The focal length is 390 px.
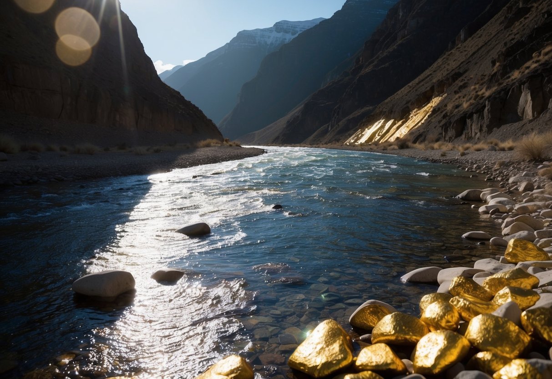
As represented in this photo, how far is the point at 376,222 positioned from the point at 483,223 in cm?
184

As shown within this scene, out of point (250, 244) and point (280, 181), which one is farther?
point (280, 181)

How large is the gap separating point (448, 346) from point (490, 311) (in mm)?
738

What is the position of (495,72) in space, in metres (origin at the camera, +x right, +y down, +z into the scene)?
(19.08, -10.17, 33.78)

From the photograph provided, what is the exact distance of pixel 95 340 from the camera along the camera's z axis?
3.12 metres

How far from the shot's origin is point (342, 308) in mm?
3684

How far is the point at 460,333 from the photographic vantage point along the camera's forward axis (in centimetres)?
282

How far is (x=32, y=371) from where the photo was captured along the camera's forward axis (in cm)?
269

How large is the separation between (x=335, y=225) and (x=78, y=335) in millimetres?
4866

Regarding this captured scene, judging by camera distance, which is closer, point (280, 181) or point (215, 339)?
point (215, 339)

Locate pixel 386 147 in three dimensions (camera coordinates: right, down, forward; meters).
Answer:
(11.72, -4.41, 41.22)

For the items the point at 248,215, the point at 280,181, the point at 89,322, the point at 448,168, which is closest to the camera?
the point at 89,322

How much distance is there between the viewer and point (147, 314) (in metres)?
3.62

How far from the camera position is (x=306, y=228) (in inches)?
273

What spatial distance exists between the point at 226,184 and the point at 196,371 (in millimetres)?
10666

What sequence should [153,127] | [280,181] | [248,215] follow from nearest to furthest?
[248,215], [280,181], [153,127]

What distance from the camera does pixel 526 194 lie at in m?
8.76

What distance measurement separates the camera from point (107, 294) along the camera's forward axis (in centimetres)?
395

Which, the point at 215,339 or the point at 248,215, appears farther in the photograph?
the point at 248,215

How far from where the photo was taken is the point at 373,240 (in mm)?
6086

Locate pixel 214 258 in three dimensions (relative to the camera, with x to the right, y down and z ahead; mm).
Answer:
(-842, 944, 5293)

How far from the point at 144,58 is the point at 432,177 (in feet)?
136

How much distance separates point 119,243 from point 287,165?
1576cm
